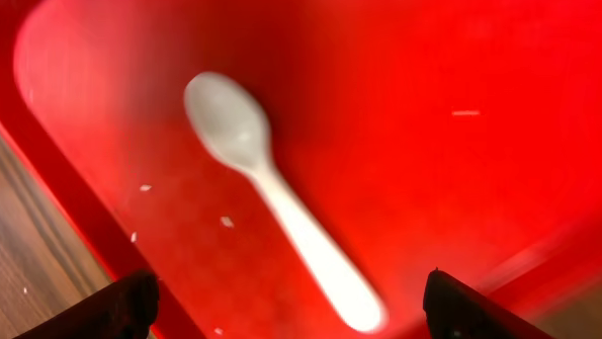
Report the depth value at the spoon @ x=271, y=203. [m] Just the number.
0.172
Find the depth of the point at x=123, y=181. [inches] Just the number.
7.2
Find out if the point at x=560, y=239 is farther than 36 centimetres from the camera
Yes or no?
No.
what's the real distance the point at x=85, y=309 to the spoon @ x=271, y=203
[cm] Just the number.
11.0
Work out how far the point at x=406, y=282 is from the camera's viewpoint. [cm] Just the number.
17.5
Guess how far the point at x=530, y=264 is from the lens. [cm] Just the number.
16.8
